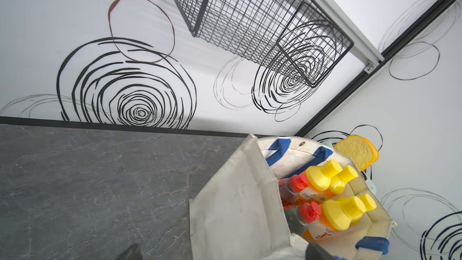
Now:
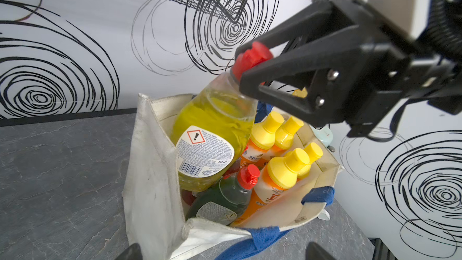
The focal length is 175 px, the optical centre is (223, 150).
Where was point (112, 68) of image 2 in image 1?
[194, 99]
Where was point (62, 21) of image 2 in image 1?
[177, 64]
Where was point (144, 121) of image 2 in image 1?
[244, 152]
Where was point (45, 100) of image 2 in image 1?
[143, 115]
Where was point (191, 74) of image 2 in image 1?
[249, 110]
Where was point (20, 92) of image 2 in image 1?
[131, 107]
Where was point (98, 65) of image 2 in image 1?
[187, 95]
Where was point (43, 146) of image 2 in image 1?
[139, 150]
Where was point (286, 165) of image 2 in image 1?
[342, 209]
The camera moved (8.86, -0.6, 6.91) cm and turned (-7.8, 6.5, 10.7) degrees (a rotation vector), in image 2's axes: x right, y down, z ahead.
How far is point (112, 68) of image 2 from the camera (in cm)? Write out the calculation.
Same point in image 1: (194, 99)
Lens distortion: small, but non-square pixels can throw off triangulation
Depth by eye ≈ 40.8 cm
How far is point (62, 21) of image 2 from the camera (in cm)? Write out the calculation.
Same point in image 1: (177, 64)
Lens distortion: small, but non-square pixels can throw off triangulation
Depth by eye ≈ 30.6 cm
